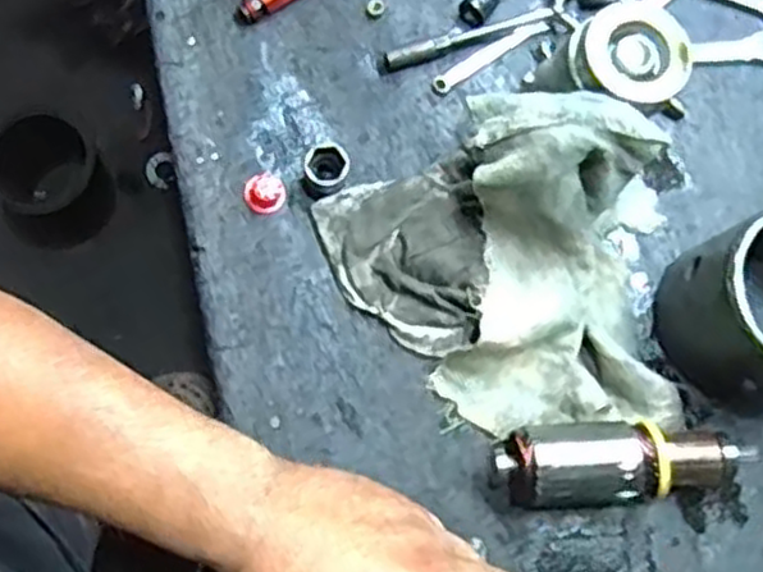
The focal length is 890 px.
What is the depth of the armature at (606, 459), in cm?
57.1
